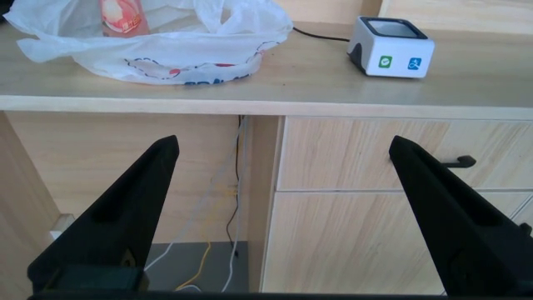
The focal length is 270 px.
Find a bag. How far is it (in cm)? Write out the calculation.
Position in the image: (180, 52)
Edges: (17, 42), (282, 42)
Size in pixels = 282 - 17 = 265 px
Actual size ≈ 29.8 cm
Distance = focal length * actual size / size in pixels = 270 * 29.8 / 265 = 30.4 cm
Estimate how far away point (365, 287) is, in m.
0.617
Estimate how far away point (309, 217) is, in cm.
46.4
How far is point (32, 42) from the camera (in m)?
0.276
